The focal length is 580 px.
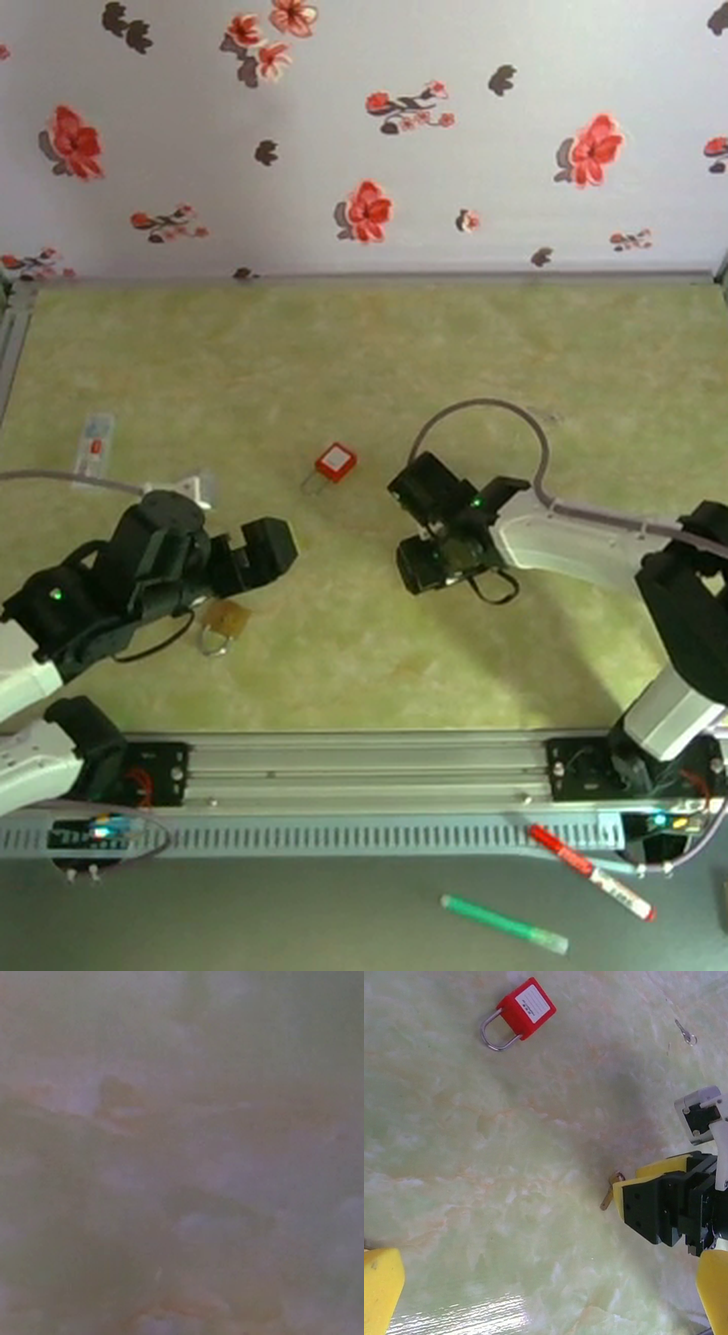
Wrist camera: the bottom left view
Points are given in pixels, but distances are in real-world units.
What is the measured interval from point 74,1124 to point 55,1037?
0.02 meters

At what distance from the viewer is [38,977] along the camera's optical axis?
10.1cm

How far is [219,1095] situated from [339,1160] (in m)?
0.02

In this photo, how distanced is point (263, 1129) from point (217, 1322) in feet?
0.12

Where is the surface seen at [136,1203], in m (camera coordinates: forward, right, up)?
(0.104, -0.008, -0.009)

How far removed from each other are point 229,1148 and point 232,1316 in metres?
0.03

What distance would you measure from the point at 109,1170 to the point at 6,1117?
0.068 feet

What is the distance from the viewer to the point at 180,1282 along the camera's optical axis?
0.11 meters

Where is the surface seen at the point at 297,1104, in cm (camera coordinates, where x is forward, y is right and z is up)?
(10.7, 2.0, 0.8)

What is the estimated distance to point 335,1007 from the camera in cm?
10.7

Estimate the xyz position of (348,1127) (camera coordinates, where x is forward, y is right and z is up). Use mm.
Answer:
(108, 28, 4)

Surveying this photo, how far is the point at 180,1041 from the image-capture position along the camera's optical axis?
0.342 feet

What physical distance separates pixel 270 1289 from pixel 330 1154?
26 mm

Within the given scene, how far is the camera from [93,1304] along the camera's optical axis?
10.4cm

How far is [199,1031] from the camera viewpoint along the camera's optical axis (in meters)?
0.10

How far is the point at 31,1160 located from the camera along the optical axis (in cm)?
10.2

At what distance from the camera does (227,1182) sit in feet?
0.35

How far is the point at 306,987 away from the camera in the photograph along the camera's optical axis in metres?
0.11
